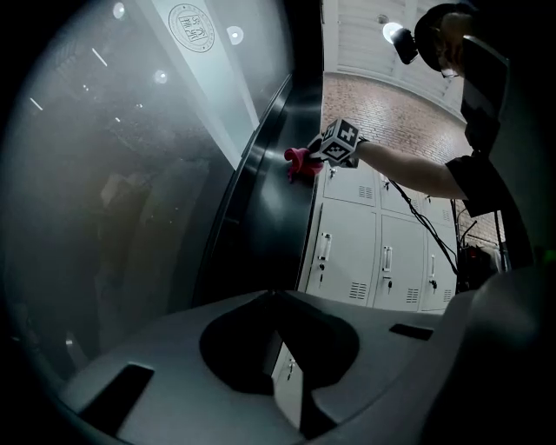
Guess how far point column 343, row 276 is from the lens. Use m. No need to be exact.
0.44m

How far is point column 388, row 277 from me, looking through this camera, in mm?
412mm

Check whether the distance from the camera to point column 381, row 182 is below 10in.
no

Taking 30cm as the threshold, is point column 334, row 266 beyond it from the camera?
yes

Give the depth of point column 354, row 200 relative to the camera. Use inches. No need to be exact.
21in

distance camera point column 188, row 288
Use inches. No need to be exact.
10in

